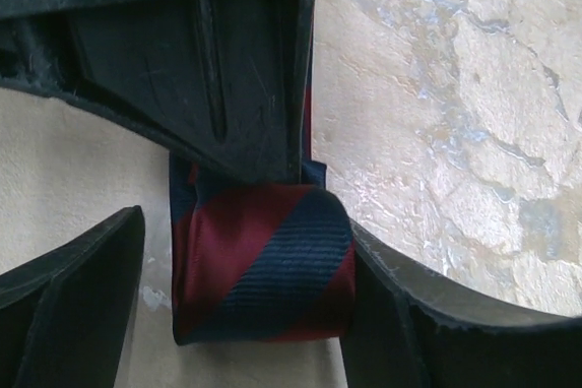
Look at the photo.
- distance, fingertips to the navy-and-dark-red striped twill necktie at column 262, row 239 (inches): 2
